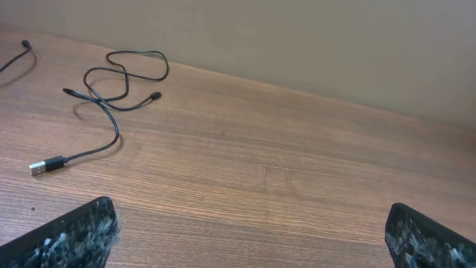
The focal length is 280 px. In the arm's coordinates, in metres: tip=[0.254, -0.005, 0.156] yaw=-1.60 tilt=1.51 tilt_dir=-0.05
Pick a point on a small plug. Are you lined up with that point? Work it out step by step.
Small plug: pixel (53, 164)
Where the gripper would land if lowered vertically: below the picture
Error right in the picture ~ -0.178 m
Error up in the picture ~ 0.166 m
Picture right, in the arm's axes = (cos(yaw), sin(yaw)) = (cos(-1.60), sin(-1.60)) = (-0.029, -1.000)
Picture up, in the arm's axes = (-sin(yaw), cos(yaw)) = (1.000, -0.029)
Move = error right * picture right + error up * picture up = -0.178 * (-0.029, -1.000) + 0.166 * (1.000, -0.029) = (0.171, 0.173) m
New position = tip + move = (0.254, -0.005) + (0.171, 0.173) = (0.425, 0.168) m
Length of the move = sqrt(0.171**2 + 0.173**2) = 0.243 m
Lined up (within 0.02 m)? 0.243 >= 0.02, so no
